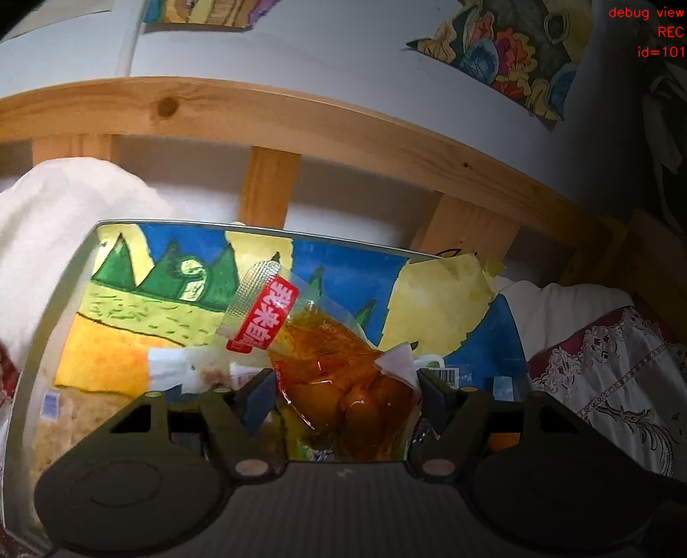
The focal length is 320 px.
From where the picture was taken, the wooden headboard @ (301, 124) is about 23.4 cm away.
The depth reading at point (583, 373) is 24.5 cm.
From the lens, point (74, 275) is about 17.5 cm away.
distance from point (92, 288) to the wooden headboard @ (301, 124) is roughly 21.4 cm
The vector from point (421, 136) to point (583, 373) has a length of 27.6 cm.
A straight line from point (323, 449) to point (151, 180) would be 27.1 cm long.
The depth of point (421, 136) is 25.2 cm.
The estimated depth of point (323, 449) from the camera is 14.1 cm.
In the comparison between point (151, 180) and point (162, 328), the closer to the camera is point (162, 328).
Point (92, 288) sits 18.9 cm from the camera.
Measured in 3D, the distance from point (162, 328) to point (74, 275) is 8.8 cm.
